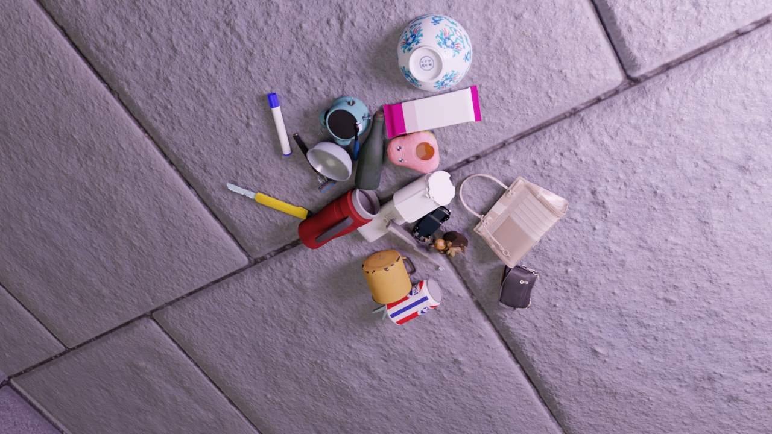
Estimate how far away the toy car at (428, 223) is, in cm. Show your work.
Edges: (445, 207), (415, 238)
True size parallel to the image plane ≈ 9.7 cm
Size in pixels = √((445 - 415)² + (238 - 207)²) = 43 px
Focal length ≈ 550 px
Depth = focal length · true size / size in pixels = 550 · 9.7 / 43 = 124.1 cm
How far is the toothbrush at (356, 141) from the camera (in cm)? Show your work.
Edges: (357, 122), (355, 160)
True size parallel to the image plane ≈ 7.9 cm
Size in pixels = √((357 - 355)² + (160 - 122)²) = 38 px
Depth = focal length · true size / size in pixels = 550 · 7.9 / 38 = 114.3 cm
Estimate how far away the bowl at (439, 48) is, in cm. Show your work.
Edges: (434, 14), (434, 91)
True size parallel to the image plane ≈ 14.2 cm
Size in pixels = 91 - 14 = 77 px
Depth = focal length · true size / size in pixels = 550 · 14.2 / 77 = 101.4 cm
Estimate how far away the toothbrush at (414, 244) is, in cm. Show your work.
Edges: (388, 224), (444, 268)
True size parallel to the image plane ≈ 16.4 cm
Size in pixels = √((444 - 388)² + (268 - 224)²) = 71 px
Depth = focal length · true size / size in pixels = 550 · 16.4 / 71 = 127.0 cm
